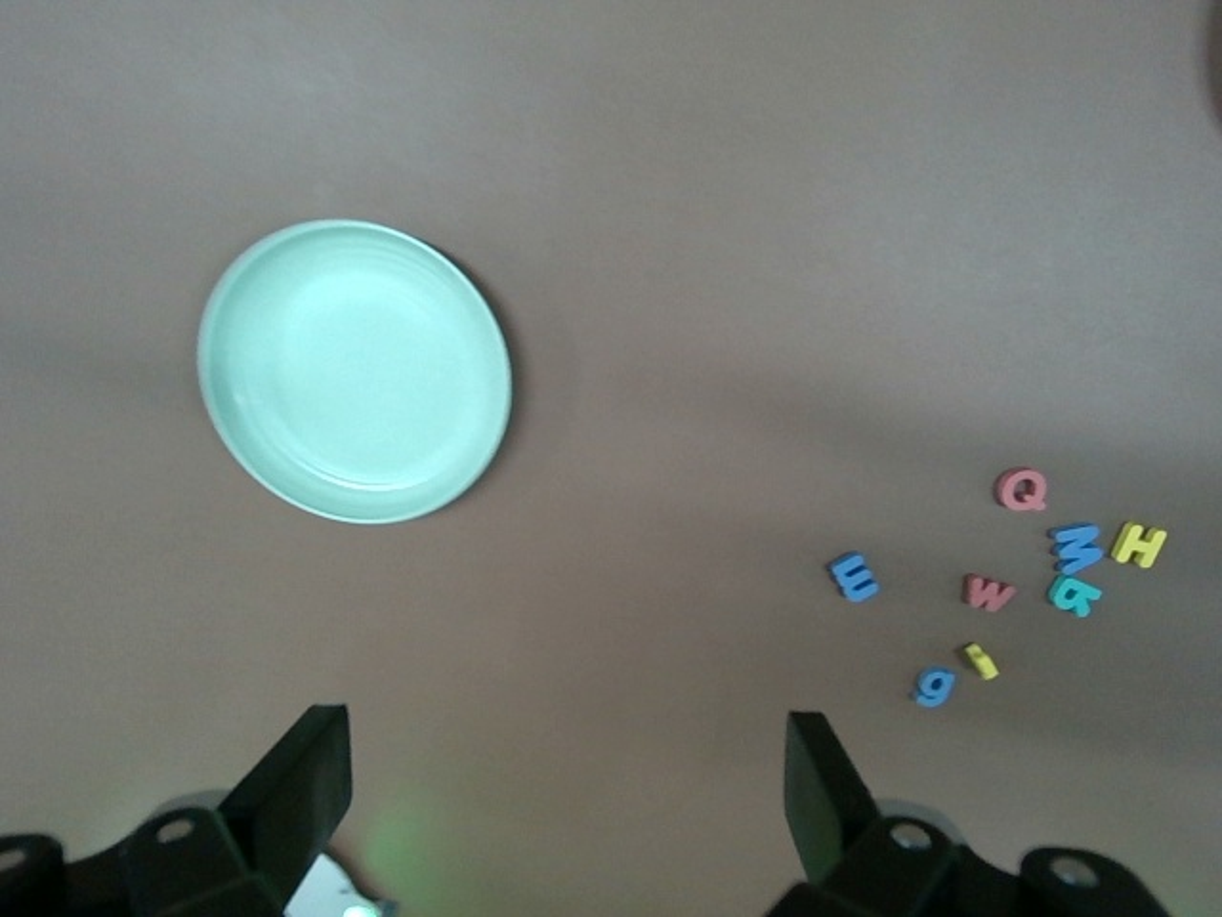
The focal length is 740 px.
Operator: Ignore everything else; how wide is the blue plate? A rough figure will do. Don't use digits.
Robot: Two hundred two millimetres
